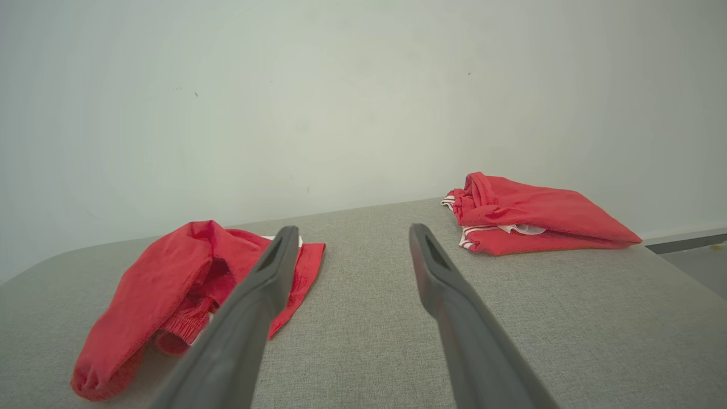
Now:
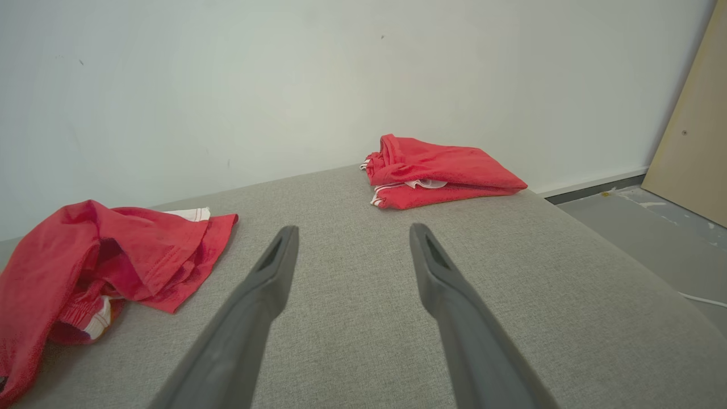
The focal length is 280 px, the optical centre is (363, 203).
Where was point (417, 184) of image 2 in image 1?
[512, 229]
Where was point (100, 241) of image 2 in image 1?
[212, 258]
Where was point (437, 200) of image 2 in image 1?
[535, 249]
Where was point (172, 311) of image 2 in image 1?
[269, 337]
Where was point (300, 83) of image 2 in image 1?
[383, 117]
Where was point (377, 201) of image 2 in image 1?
[467, 243]
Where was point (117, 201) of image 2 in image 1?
[209, 216]
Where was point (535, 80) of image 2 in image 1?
[635, 117]
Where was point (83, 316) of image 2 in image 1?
[192, 331]
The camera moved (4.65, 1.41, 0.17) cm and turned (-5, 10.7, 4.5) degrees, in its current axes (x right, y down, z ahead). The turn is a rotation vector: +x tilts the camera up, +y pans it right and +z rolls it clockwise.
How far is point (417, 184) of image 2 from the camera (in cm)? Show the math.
In image 1: (512, 229)
Lens distortion: small
Without the rotation = (512, 229) rotated by (5, -10.7, -4.5) degrees = (451, 195)
Parallax in x = 451 − 417 = 34 px
Pixels from centre = 451 − 363 = 88 px
Depth = (focal length × move right − pixels from centre × move ahead) ÷ parallax = (280 × 4.65 − 88 × 0.17) ÷ 34 = (1302 − 14.96) ÷ 34 = 1287.04 ÷ 34 = 37.9 cm
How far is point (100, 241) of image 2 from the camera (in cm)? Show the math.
In image 1: (212, 258)
Lens distortion: too large to triangulate
Depth by eye ≈ 24.2 cm
